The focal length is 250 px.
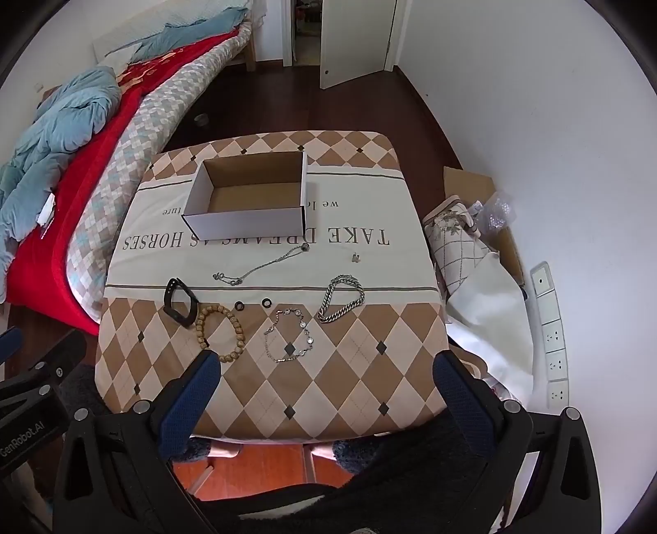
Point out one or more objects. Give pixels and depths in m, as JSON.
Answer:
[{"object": "box", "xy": [246, 218], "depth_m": 0.331}, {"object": "tablecloth", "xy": [369, 263], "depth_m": 0.373}]

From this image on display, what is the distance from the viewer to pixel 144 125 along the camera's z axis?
20.00 inches

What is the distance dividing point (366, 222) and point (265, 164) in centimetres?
19.4

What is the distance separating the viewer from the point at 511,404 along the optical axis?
0.199ft

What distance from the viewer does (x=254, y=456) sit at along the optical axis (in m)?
0.61

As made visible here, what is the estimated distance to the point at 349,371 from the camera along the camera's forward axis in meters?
0.31

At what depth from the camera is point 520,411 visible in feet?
0.18

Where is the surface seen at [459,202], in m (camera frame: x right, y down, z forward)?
(0.430, -0.247, 0.711)

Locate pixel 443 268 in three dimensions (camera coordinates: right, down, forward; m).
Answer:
(0.348, -0.033, 0.696)

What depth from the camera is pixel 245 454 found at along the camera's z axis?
0.61 m

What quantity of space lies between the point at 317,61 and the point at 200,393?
2497 millimetres

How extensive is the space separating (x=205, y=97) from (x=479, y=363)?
212.1 cm

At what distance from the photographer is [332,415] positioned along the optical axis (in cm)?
28.8

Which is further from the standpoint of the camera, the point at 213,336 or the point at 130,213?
the point at 130,213

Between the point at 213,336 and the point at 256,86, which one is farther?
the point at 256,86

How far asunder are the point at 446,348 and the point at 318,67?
226.8 centimetres

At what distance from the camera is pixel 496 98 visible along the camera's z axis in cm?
62.6

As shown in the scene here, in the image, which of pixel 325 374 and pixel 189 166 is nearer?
pixel 325 374
